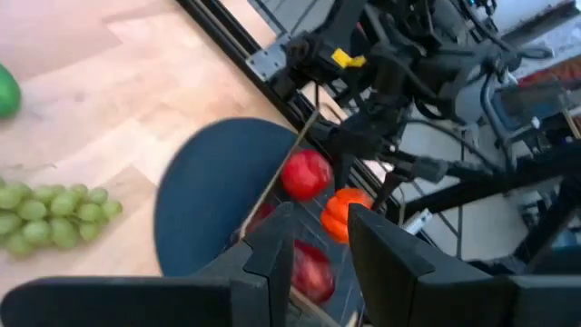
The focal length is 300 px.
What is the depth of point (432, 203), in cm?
57.2
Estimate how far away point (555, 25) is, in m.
4.170
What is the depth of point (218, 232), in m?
0.397
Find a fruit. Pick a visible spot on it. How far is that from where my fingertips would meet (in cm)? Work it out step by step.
Where the fingertips would meet: at (320, 217), depth: about 11.0 cm
Fruit: at (307, 172), depth: about 45.7 cm
Forward = object depth - fingertip depth = 45.7 - 11.0 = 34.7 cm
Right of the fingertips: about 1.2 cm
Down from the fingertips: about -1.0 cm
Distance = sqrt(forward^2 + right^2 + down^2) = sqrt(34.7^2 + 1.2^2 + (-1.0)^2) = 34.7 cm
